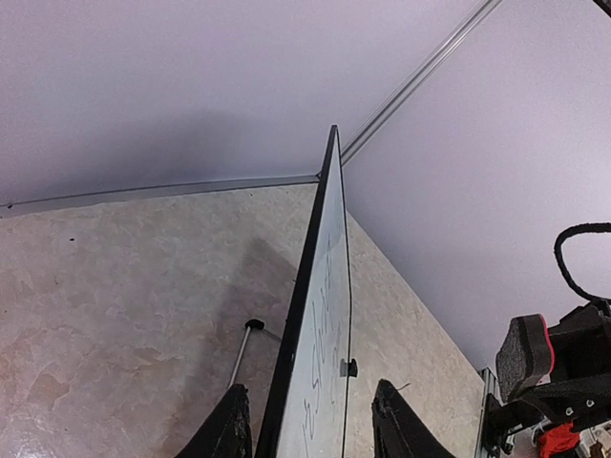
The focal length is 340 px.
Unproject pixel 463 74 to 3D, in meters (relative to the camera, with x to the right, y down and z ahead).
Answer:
(0.402, -0.396, 0.737)

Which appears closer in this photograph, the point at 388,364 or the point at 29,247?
the point at 29,247

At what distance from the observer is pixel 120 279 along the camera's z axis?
0.330m

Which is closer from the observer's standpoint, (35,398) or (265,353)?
(35,398)

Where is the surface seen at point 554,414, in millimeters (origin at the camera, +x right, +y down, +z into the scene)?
(185, 138, 177)

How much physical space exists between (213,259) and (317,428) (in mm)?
332

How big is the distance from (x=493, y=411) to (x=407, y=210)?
1.858ft

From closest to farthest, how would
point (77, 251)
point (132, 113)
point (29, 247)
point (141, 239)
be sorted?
point (29, 247) → point (77, 251) → point (132, 113) → point (141, 239)

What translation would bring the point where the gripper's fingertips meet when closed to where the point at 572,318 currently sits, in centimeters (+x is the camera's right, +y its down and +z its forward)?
(19.8, 1.6, 9.8)

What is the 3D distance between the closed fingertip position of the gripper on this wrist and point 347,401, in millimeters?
382

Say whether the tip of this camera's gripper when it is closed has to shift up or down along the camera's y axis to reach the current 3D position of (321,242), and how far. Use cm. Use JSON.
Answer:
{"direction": "up", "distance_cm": 4.4}

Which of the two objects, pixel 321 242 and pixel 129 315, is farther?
pixel 129 315

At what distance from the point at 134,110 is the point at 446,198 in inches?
29.02

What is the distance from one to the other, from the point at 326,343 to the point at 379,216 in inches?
29.70

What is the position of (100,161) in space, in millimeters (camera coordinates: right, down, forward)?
(-258, -85, 363)

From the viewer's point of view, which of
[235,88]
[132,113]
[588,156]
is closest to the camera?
[132,113]

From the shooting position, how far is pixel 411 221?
0.873 m

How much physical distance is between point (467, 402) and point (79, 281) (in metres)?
0.755

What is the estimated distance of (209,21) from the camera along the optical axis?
0.310m

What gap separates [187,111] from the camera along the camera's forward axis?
40.8 cm

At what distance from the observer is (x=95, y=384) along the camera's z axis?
9.41 inches

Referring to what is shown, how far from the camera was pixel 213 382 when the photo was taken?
32.4 centimetres

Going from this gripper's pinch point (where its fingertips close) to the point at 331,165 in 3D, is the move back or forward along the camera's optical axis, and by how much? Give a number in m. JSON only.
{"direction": "forward", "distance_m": 0.181}

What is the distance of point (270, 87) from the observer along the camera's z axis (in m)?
0.484

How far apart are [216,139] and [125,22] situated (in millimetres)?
268

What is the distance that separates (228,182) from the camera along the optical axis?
614 mm

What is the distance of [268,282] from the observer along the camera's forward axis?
494 mm
